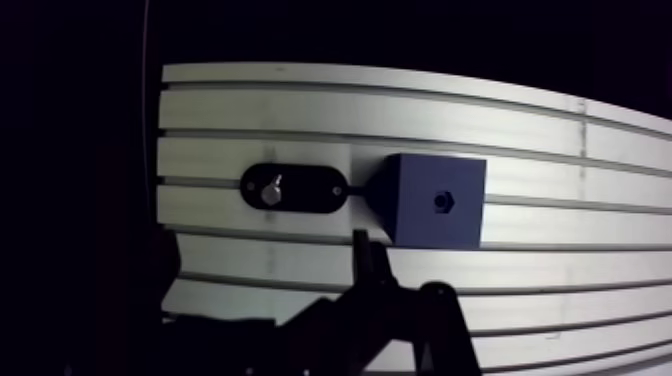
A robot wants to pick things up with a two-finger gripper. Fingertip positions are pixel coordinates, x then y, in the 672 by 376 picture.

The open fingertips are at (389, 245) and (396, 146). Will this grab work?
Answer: Yes

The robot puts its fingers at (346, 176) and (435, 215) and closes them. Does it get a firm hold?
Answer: No

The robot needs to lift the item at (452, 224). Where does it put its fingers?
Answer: [[427, 248], [434, 150]]

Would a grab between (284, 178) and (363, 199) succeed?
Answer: No

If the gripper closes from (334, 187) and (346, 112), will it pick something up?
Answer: No

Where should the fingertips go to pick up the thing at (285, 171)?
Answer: [[309, 230], [322, 145]]

